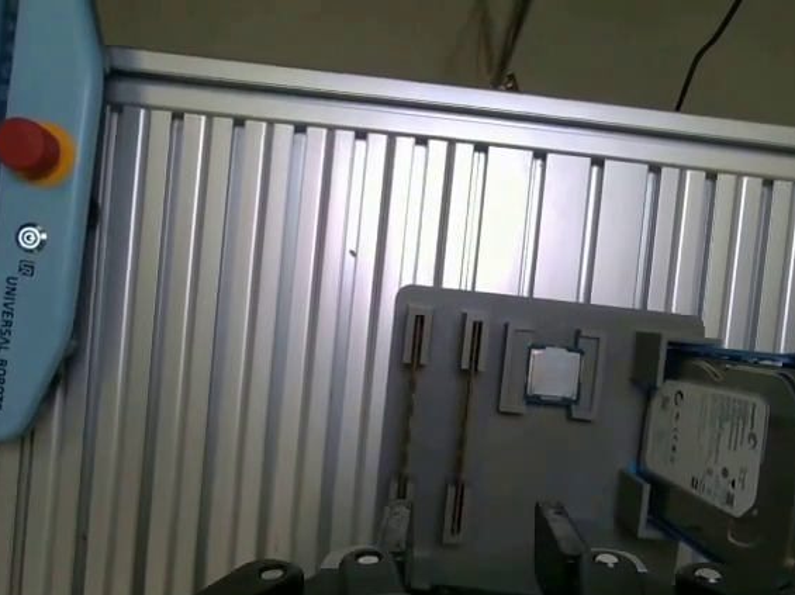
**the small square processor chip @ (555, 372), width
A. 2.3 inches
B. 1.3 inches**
B.

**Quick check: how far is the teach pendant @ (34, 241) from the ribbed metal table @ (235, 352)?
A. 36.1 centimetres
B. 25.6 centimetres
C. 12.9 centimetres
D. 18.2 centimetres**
C.

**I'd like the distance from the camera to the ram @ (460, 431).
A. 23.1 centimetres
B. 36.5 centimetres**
B.

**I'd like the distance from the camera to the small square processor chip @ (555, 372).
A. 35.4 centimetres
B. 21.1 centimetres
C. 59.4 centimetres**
A.

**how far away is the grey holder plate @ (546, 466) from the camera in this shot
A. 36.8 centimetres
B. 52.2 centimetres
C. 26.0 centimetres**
A.

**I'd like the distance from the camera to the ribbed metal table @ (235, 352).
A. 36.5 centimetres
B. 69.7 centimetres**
A.

